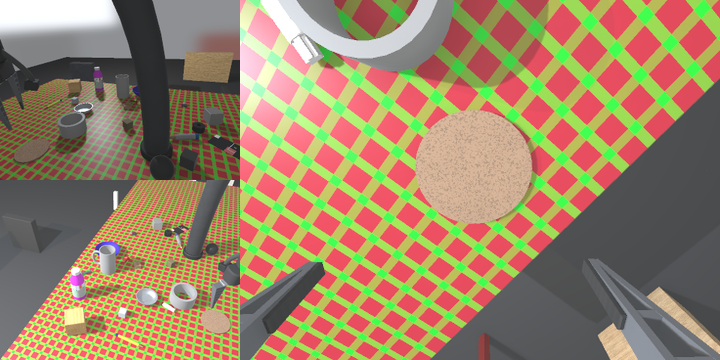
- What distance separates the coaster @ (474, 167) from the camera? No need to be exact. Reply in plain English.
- The range from the camera to the coaster @ (474, 167) is 199 millimeters.
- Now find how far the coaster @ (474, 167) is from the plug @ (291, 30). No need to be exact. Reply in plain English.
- Taking depth into account, the plug @ (291, 30) and the coaster @ (474, 167) are 158 millimeters apart.
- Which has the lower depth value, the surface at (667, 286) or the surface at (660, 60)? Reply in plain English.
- Checking the surface at (667, 286) against the surface at (660, 60), the one with less depth is the surface at (660, 60).
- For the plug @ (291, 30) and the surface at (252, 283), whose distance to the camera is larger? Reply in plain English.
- Of the plug @ (291, 30) and the surface at (252, 283), the camera is farther from the surface at (252, 283).
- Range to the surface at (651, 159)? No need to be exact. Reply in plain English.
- The range from the camera to the surface at (651, 159) is 907 millimeters.
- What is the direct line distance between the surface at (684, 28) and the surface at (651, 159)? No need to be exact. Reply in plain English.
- Taking depth into account, the surface at (684, 28) and the surface at (651, 159) are 890 millimeters apart.
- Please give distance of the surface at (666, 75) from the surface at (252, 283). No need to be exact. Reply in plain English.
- A string stretched from the surface at (666, 75) to the surface at (252, 283) would measure 419 millimeters.
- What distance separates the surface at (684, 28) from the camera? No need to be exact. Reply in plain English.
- The distance from the camera to the surface at (684, 28) is 174 millimeters.
